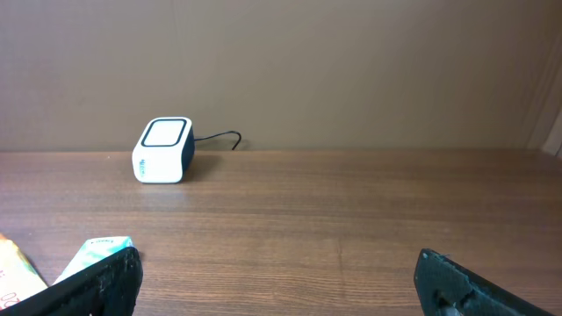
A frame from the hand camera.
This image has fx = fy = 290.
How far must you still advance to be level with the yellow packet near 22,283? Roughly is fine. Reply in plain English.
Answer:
About 14cm along the axis.
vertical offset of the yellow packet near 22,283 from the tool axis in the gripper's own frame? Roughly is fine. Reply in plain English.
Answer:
17cm down in the wrist view.
